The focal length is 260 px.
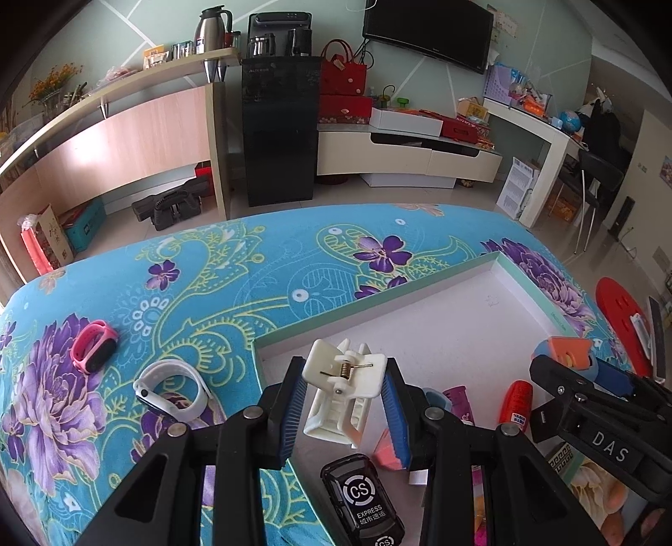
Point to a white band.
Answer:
(175, 389)

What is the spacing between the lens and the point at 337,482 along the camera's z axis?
116 millimetres

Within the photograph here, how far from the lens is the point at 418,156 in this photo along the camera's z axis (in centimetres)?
120.5

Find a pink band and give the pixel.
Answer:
[93,347]

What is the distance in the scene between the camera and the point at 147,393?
0.131 meters

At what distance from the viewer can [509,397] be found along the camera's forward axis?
0.539 feet

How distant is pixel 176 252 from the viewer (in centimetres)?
25.1

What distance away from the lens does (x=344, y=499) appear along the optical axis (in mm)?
109

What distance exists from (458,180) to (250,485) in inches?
77.13

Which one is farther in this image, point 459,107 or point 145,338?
point 459,107

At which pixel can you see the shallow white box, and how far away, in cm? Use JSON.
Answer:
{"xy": [483, 310], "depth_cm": 24.0}

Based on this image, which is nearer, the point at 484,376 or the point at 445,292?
the point at 484,376

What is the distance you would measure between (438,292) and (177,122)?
1284 mm

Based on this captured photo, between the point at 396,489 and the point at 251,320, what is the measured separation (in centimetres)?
17.5

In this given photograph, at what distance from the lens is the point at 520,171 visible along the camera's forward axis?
1.205 meters

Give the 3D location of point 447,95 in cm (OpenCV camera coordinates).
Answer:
(72.7, -137.3, 125.9)

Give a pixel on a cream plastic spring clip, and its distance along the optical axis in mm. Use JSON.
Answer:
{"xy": [343, 395], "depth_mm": 104}

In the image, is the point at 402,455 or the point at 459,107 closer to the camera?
the point at 402,455

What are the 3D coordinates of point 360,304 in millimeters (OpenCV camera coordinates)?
(16, 7, 205)

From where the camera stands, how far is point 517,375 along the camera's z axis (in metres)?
0.192

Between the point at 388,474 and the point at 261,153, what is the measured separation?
1.154m
